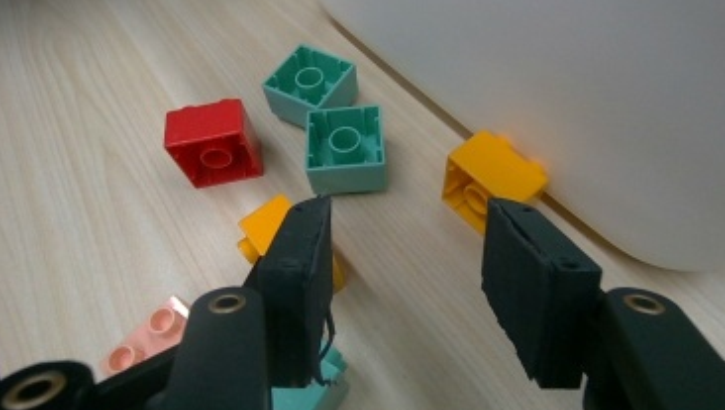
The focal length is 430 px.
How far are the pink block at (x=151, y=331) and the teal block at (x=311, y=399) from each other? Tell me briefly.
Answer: Approximately 0.060 m.
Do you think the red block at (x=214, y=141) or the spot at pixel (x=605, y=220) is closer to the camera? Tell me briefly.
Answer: That would be the spot at pixel (x=605, y=220).
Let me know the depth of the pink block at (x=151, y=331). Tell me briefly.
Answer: It's 0.141 m away.
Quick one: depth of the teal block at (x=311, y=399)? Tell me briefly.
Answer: Somewhere near 0.120 m.
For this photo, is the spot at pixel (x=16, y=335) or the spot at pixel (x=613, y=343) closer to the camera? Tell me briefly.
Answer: I'd say the spot at pixel (x=613, y=343).
